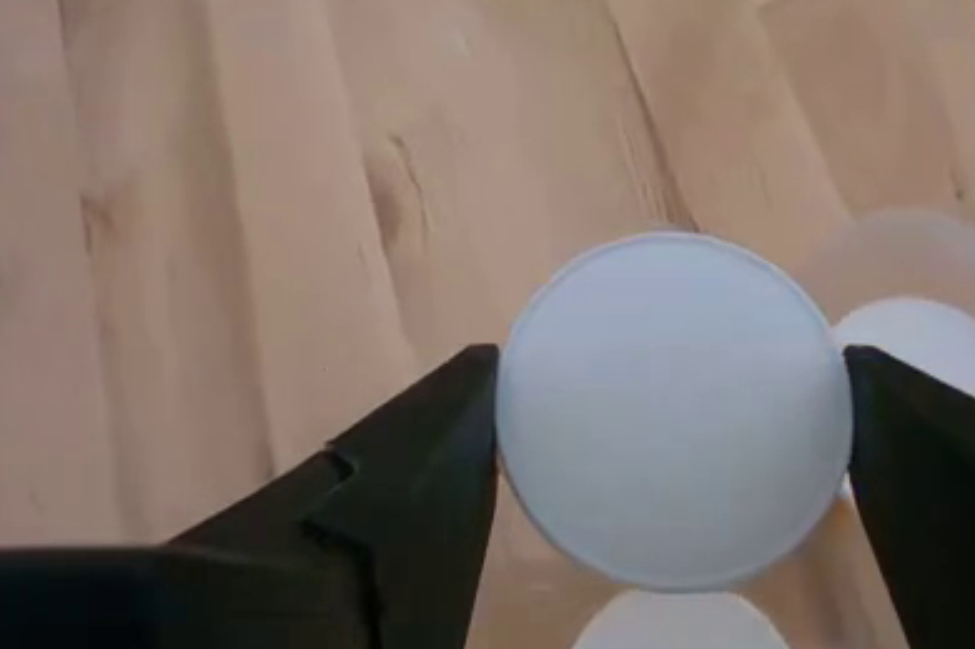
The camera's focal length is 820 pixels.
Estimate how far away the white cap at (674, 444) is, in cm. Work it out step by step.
True span ≈ 4.3 cm
Edge pixels: (674, 234), (674, 590)
Apparent span = 590 - 234 = 356 px
Distance = focal length · true span / apparent span = 820 · 4.3 / 356 = 9.9 cm
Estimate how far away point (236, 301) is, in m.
0.25
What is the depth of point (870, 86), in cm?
25.9
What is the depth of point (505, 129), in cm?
26.0
